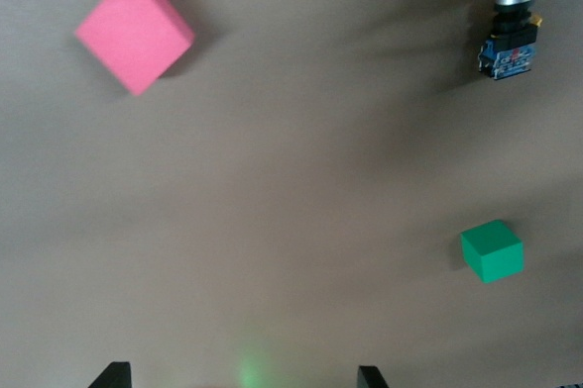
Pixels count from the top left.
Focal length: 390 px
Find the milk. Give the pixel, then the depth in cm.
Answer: I can't spot any milk.
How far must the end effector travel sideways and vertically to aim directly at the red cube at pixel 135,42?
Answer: left by 8.9 centimetres; up by 20.0 centimetres
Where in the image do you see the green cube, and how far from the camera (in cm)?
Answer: 493,250, 45.3 centimetres
